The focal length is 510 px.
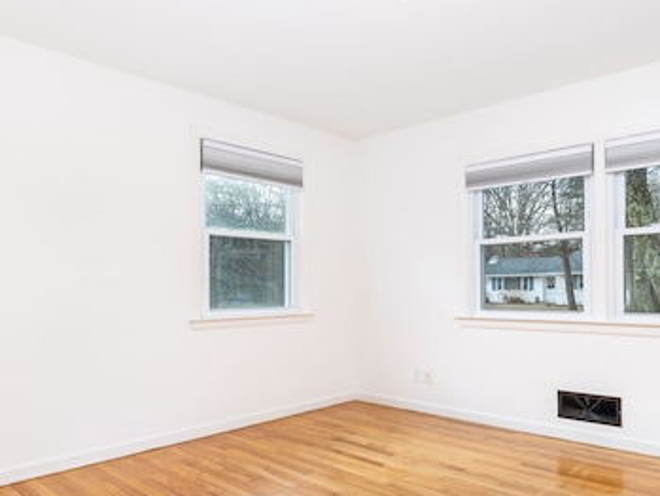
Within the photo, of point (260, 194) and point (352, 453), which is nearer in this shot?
point (352, 453)

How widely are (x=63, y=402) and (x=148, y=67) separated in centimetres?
225

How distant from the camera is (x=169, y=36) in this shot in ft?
10.6

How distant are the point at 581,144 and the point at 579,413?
6.41ft

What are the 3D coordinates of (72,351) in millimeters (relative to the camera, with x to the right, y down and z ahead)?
(-1627, 672, 3353)

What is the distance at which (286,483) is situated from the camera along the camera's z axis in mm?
2929

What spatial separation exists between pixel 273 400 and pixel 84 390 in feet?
5.08

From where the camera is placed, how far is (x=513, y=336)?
3.97m

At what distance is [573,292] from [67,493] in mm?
3597

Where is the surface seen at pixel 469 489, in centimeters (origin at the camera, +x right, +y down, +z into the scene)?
(80, 137, 277)

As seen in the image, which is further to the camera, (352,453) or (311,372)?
(311,372)

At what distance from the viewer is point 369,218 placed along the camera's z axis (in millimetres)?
5156

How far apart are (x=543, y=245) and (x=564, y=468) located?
1.71 meters

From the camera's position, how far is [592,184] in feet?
12.0

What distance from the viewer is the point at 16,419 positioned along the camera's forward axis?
10.2 feet

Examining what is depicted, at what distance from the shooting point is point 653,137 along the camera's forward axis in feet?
11.1

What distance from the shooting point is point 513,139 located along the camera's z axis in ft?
13.4

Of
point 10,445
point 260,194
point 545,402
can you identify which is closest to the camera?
point 10,445

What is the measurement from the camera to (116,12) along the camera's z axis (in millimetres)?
2953

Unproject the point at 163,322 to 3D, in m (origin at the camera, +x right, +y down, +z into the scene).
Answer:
(-1.19, 0.56, 3.77)

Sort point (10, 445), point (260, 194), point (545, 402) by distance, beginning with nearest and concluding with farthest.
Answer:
point (10, 445) < point (545, 402) < point (260, 194)

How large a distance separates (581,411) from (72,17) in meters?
4.07
